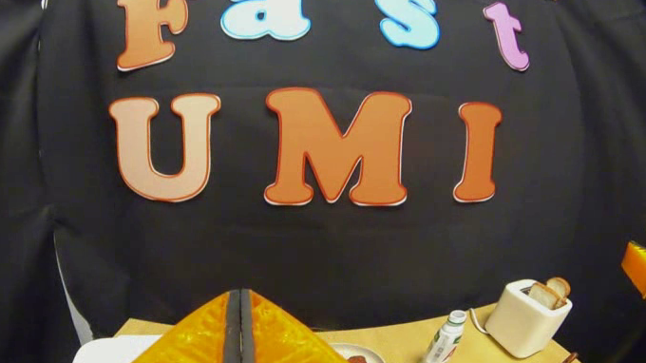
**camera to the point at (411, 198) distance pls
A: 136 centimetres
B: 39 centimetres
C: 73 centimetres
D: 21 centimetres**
C: 73 centimetres

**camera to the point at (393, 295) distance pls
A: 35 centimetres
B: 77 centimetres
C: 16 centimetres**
B: 77 centimetres

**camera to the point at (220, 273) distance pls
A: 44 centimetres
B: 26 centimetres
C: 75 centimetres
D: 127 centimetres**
C: 75 centimetres

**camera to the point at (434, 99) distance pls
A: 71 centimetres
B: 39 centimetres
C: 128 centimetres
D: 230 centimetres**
A: 71 centimetres

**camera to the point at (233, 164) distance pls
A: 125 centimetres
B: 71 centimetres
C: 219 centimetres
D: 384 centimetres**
B: 71 centimetres

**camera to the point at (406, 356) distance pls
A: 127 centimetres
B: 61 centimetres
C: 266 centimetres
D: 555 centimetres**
B: 61 centimetres

